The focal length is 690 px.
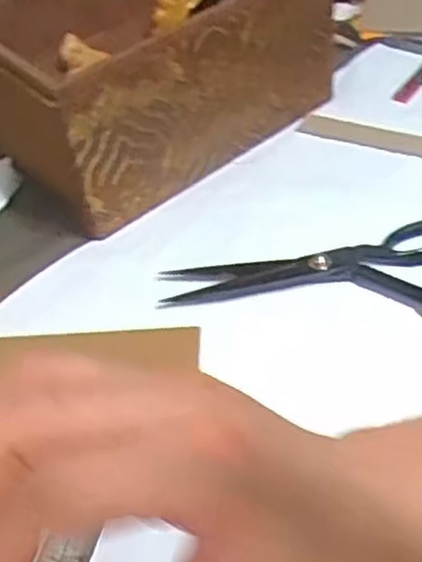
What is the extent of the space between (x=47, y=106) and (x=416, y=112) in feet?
1.147

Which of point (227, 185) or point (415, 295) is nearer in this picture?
point (415, 295)

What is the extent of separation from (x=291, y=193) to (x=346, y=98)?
0.112 metres

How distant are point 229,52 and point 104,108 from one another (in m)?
0.117

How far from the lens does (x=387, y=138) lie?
0.614m

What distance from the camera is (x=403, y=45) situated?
702 mm

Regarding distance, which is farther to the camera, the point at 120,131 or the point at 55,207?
the point at 55,207

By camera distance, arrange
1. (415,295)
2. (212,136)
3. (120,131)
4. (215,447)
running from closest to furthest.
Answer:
(215,447), (415,295), (120,131), (212,136)

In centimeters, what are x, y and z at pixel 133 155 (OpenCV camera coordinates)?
(-6.0, -9.7, 54.0)

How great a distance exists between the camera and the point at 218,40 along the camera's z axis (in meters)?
0.536

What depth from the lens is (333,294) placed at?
19.76 inches

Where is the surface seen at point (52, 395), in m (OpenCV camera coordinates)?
(-0.041, 0.030, 0.180)

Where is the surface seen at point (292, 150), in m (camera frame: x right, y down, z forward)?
(0.073, -0.115, 0.612)

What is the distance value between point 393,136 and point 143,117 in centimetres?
23.1

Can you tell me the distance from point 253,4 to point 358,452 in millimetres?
408

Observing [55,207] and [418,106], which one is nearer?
[55,207]

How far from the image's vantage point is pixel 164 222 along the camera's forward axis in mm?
582

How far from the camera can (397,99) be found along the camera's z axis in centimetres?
65.1

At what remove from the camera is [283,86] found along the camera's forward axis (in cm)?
60.8

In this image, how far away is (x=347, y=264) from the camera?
19.36 inches

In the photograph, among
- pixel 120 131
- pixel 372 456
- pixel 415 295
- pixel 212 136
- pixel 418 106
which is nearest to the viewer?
pixel 372 456

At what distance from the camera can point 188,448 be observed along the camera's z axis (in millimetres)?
166

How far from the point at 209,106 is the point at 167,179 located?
69 millimetres
